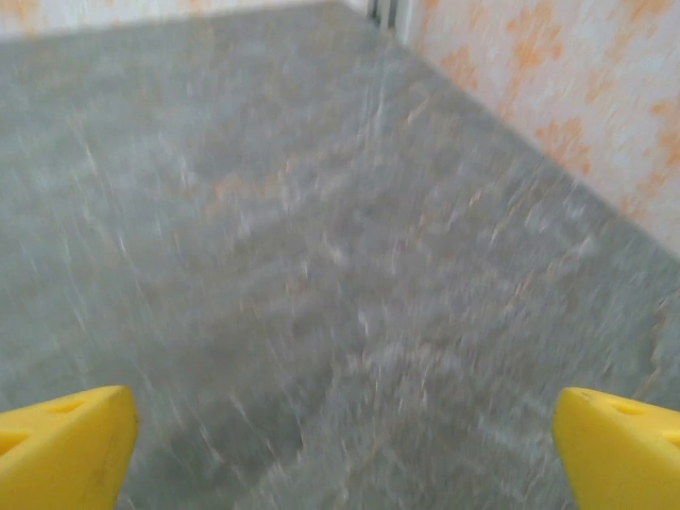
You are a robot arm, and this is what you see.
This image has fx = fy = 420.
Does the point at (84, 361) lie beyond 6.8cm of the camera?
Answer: yes
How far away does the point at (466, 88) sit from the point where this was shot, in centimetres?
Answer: 39.8cm
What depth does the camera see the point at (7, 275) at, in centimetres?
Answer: 19.1cm
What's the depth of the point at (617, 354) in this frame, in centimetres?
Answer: 18.0cm
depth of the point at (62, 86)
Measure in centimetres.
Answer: 30.4cm
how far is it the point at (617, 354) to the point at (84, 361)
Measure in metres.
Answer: 0.225m
